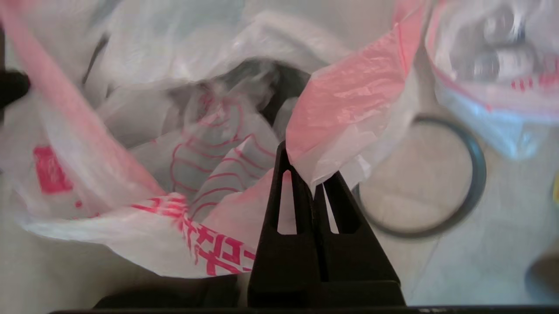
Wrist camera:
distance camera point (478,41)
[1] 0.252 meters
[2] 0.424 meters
[2] 0.424 meters

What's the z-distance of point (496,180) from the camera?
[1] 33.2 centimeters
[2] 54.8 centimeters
[2] 54.8 centimeters

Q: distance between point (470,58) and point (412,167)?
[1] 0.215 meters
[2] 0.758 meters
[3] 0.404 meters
[1] 0.215 meters

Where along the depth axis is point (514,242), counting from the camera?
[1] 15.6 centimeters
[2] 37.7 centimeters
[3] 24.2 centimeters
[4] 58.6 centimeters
[4] 58.6 centimeters

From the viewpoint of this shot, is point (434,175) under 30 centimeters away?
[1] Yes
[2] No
[2] No

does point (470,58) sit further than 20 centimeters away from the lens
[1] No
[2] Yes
[2] Yes

